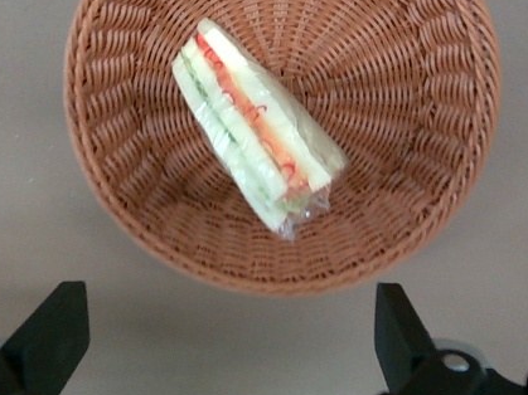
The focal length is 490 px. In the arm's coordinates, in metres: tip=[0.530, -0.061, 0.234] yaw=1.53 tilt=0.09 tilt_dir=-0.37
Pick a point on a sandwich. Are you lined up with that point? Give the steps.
Sandwich: at (255, 125)
Where the gripper would land: (255, 173)
Gap right in the picture ≈ -0.001 m
Gap up in the picture ≈ 0.024 m
Picture right, in the arm's axes = (cos(yaw), sin(yaw)) = (cos(1.53), sin(1.53)) = (0.041, 0.999)
Picture up, in the arm's axes = (-sin(yaw), cos(yaw)) = (-0.999, 0.041)
Move = gap right × picture right + gap up × picture up = -0.001 × (0.041, 0.999) + 0.024 × (-0.999, 0.041) = (-0.024, 0.000) m
Goal = tip + move = (0.530, -0.061) + (-0.024, 0.000) = (0.506, -0.061) m
Length of the move = √((-0.024)² + 0.000²) = 0.024 m
Lined up (within 0.02 m)? 0.024 ≥ 0.02, so no
